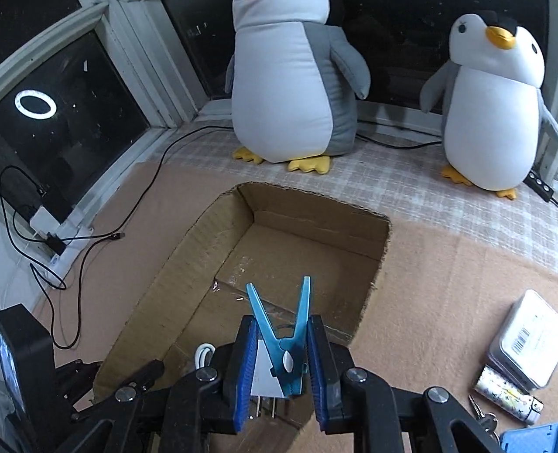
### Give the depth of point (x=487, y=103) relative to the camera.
18.4cm.

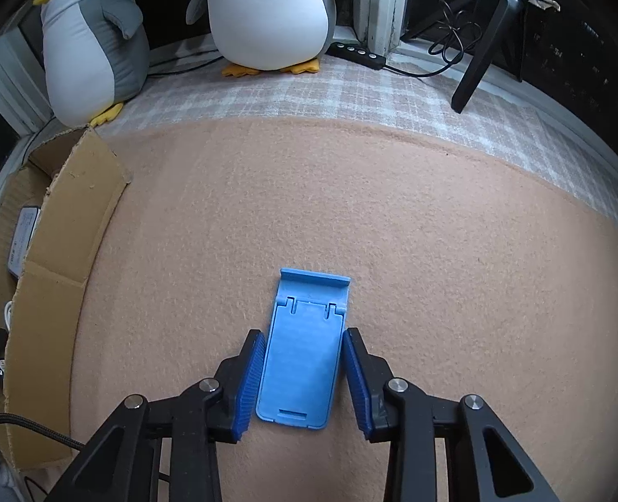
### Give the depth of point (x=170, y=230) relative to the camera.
15.3cm.

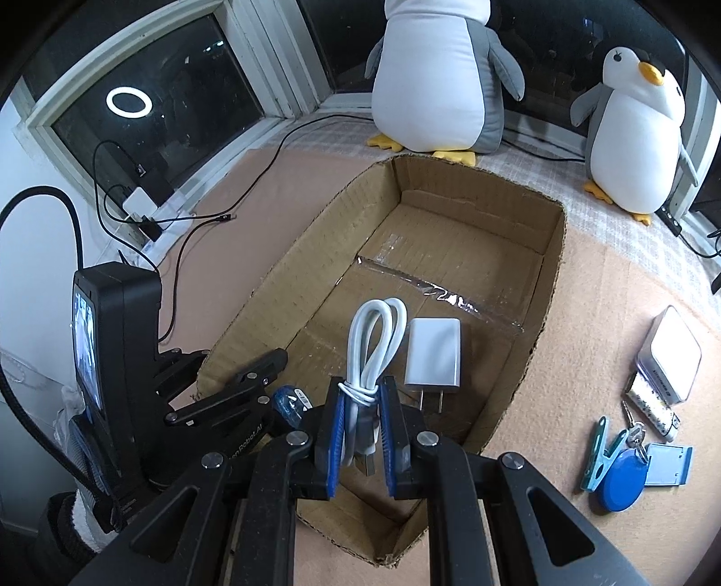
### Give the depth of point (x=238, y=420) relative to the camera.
13.4cm.

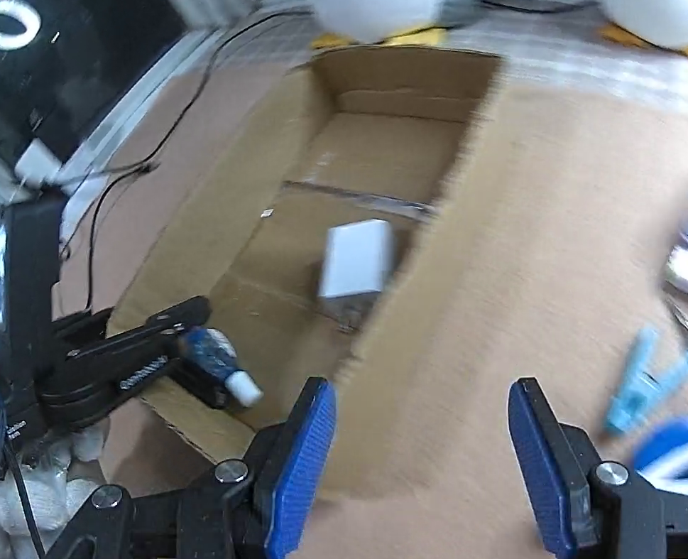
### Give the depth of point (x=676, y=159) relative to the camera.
21.0cm.

